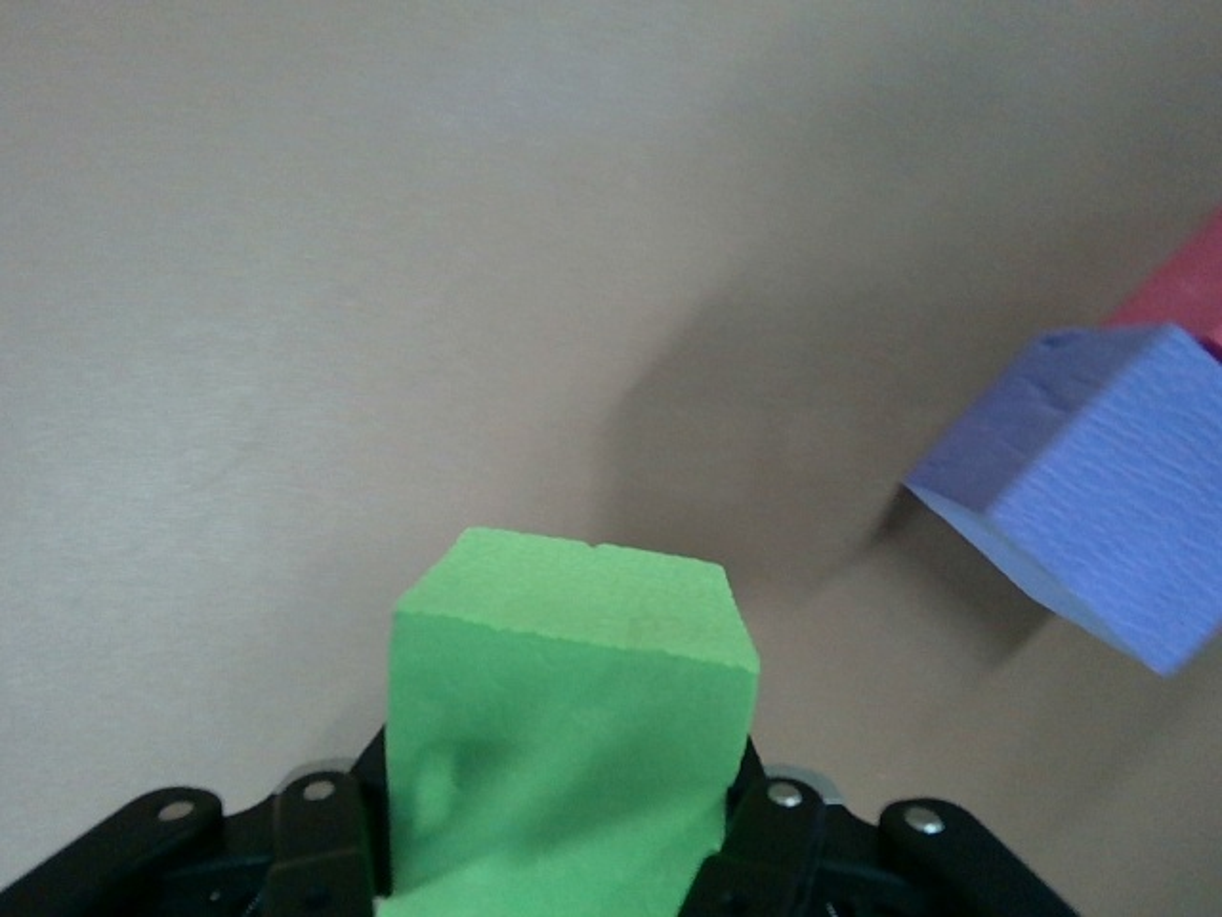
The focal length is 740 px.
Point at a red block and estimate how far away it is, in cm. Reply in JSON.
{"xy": [1180, 295], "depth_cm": 19.3}
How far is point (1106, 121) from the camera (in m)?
0.207
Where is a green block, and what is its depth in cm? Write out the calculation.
Position in the image: (575, 679)
Edge pixels: (388, 721), (747, 733)
Span in pixels = √((747 − 388)² + (733 − 721)²) = 359 px
Actual span ≈ 5.8 cm
Distance = focal length × actual span / span in pixels = 740 × 5.8 / 359 = 12.0 cm
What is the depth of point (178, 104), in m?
0.193
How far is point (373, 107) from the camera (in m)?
0.196
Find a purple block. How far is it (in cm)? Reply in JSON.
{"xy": [1079, 472], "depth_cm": 16.6}
